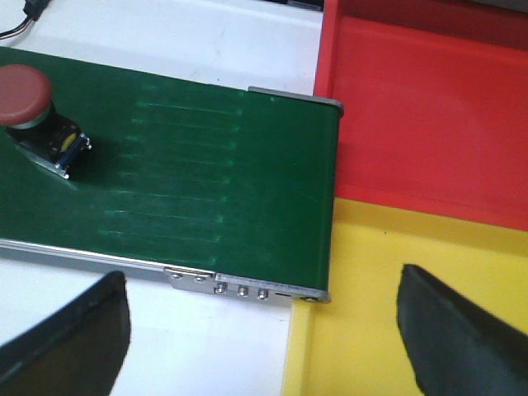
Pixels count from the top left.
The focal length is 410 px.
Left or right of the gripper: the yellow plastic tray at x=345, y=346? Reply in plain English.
The side of the gripper that the yellow plastic tray at x=345, y=346 is on is the right.
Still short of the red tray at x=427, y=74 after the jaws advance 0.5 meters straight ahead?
No.
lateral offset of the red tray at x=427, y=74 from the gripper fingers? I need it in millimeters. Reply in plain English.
Measured sideways from the fingers, the position of the red tray at x=427, y=74 is 173 millimeters right.
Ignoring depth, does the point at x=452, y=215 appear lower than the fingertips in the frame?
No.
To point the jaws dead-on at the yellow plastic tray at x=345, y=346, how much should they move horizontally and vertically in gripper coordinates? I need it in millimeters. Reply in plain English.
The alignment correction needed for the yellow plastic tray at x=345, y=346 in the gripper frame is 62 millimeters right and 161 millimeters down.
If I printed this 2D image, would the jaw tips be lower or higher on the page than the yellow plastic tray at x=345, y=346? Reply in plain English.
In the 2D image, the jaw tips appear higher than the yellow plastic tray at x=345, y=346.
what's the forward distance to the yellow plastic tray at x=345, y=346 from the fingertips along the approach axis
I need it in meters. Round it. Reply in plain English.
Projected onto the approach axis, the distance from the fingertips to the yellow plastic tray at x=345, y=346 comes to 0.16 meters.
